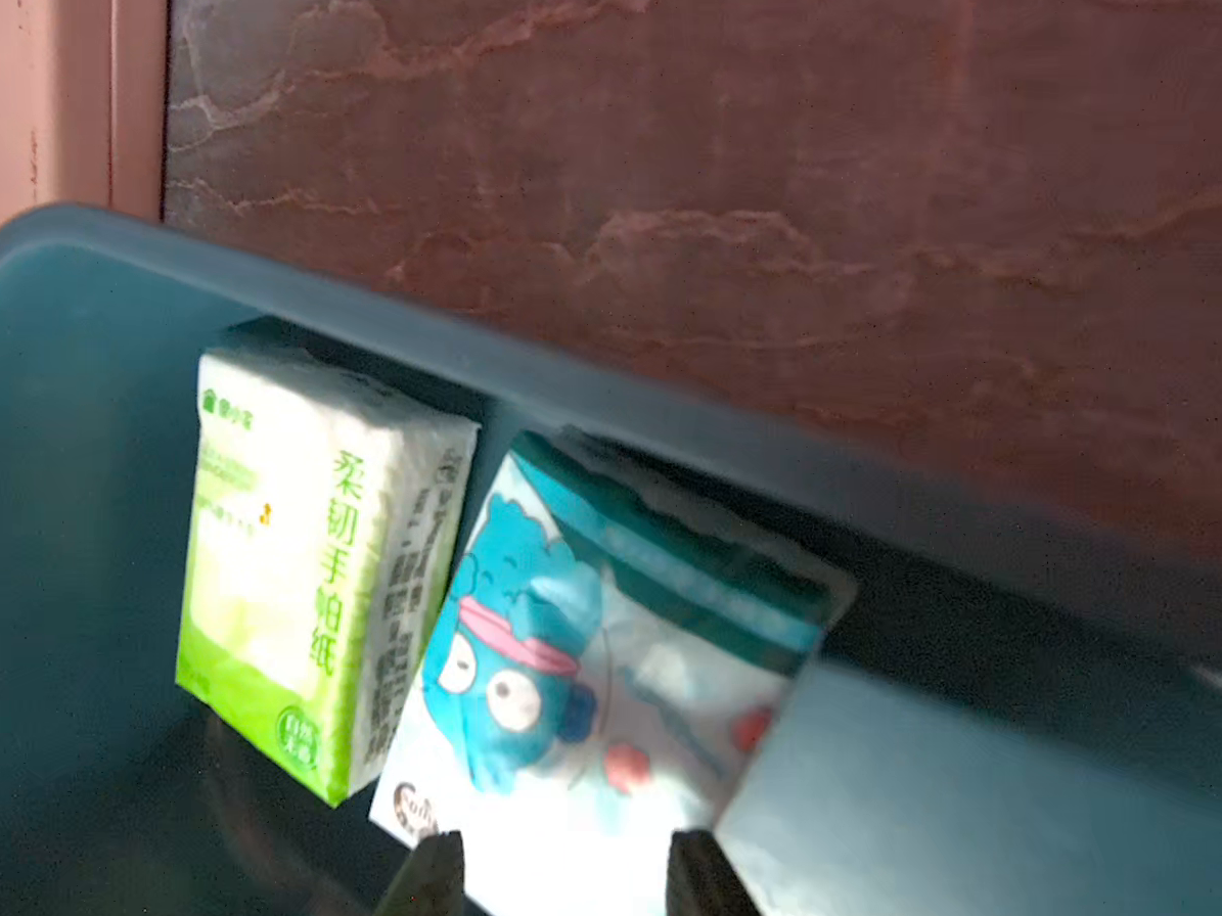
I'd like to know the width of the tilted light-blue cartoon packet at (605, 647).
52 mm

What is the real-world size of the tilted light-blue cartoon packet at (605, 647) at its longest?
74 mm

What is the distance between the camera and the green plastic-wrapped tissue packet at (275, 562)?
133 mm

